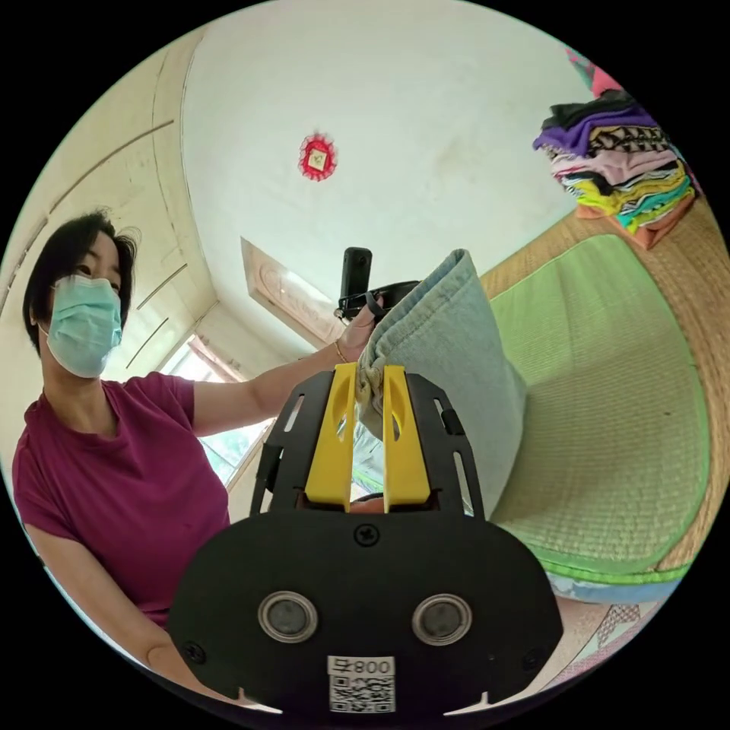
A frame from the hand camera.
- Of the spot at [332, 295] and the spot at [221, 285], which has the smaller depth?
- The spot at [332, 295].
- depth check: the spot at [176, 337] vs the spot at [315, 250], which is farther
- The spot at [176, 337].
- Tell me the distance from the camera to the spot at [531, 391]. I need it in centimeters. No need to be exact.
- About 42 cm.
- Say whether the spot at [328, 269] is located less than 400 cm from the camera that shot this.
- Yes.
